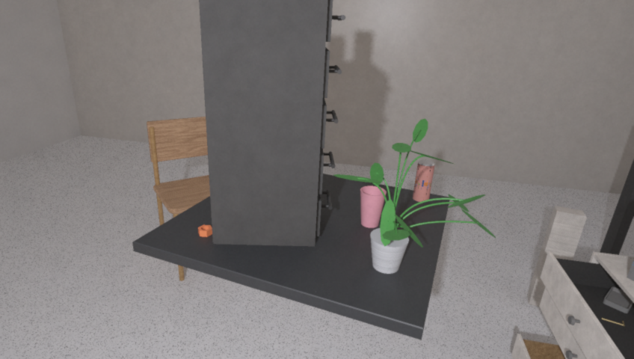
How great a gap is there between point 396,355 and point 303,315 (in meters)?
0.51

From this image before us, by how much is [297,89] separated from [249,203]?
297 mm

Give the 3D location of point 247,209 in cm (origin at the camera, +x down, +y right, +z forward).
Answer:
(7.2, -16.8, 95.0)

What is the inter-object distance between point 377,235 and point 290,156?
27.1cm

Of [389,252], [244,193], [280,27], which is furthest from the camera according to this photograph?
[244,193]

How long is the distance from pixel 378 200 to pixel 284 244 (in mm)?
282

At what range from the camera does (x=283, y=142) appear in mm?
891

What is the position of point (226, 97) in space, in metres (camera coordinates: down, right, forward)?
(-0.178, -0.198, 0.849)

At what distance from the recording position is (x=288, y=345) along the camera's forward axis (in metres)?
1.85

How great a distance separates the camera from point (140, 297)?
2.11 metres

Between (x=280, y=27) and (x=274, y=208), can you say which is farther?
(x=274, y=208)

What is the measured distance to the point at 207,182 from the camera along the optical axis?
8.074 feet

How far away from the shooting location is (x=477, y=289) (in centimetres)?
231.6

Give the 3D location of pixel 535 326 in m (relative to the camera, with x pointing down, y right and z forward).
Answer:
(0.771, 1.148, 2.048)

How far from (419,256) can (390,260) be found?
131 mm

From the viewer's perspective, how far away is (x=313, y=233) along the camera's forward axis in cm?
98.1

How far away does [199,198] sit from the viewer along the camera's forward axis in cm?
223.0

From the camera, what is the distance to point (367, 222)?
1096 millimetres

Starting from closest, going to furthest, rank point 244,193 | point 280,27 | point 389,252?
point 280,27 < point 389,252 < point 244,193

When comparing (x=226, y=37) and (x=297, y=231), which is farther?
(x=297, y=231)

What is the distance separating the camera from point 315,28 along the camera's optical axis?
31.64 inches

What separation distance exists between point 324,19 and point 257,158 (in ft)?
1.10

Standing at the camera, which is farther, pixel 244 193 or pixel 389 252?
pixel 244 193
